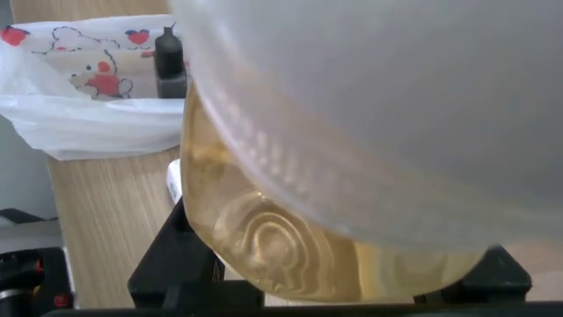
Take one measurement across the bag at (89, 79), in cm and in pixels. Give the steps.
True span: about 17.6 cm
Edge pixels: (86, 20), (95, 158)
Span in pixels = sqrt((95 - 86)^2 + (158 - 20)^2) = 138 px
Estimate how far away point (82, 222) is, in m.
0.331
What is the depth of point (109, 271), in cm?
31.2
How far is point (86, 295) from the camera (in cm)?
29.5
